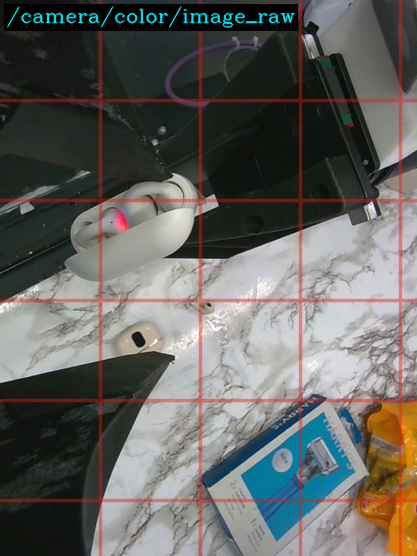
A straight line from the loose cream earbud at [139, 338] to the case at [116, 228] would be 26 cm long.
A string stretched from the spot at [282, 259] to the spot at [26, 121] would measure 43 cm.
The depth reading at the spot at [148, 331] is 40 cm.
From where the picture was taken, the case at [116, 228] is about 16 cm away.
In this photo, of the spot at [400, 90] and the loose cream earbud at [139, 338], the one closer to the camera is the spot at [400, 90].
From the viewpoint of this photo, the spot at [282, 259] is 49 cm away.
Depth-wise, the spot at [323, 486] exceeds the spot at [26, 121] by 33 cm.
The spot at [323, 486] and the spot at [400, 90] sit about 45 cm from each other.
